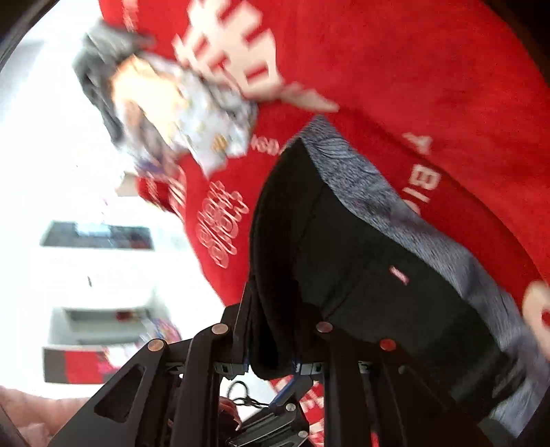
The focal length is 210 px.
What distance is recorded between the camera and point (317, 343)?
0.07 m

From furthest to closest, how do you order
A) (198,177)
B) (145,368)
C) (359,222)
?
(198,177) → (359,222) → (145,368)

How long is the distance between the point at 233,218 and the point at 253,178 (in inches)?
3.87

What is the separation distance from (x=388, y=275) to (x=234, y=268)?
1.132 ft

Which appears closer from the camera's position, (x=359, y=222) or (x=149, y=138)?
(x=359, y=222)

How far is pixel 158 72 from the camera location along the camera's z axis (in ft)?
1.16

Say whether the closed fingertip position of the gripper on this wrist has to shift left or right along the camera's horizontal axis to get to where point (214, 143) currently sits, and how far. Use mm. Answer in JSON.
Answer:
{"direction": "left", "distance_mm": 144}

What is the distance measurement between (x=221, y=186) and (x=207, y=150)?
4.12 inches

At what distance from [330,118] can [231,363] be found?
0.34m

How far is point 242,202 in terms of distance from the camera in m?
0.44

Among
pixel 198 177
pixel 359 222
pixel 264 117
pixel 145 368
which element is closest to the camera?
pixel 145 368

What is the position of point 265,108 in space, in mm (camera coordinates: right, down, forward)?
(-13, -292, 413)

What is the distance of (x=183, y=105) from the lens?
1.337 feet

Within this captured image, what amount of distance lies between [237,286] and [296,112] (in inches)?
14.96

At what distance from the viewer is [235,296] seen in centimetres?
45.4

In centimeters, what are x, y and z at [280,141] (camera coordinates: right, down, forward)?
(1.9, -18.7, 38.1)

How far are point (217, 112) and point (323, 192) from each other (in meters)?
0.37

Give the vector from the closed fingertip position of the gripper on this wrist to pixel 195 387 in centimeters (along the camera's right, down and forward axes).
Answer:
(-2.3, 0.7, -8.3)

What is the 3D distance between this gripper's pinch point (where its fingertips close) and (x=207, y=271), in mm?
456

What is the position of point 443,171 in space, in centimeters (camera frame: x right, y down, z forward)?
(18.7, -7.0, 16.1)

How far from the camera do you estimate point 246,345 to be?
0.07 m

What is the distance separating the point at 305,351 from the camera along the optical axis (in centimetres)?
6.8

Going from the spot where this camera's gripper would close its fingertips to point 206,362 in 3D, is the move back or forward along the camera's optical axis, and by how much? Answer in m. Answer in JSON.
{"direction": "back", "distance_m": 0.072}

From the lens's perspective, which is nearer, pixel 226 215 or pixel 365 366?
pixel 365 366

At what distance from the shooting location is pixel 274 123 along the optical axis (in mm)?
393

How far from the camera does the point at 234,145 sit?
47.2 cm
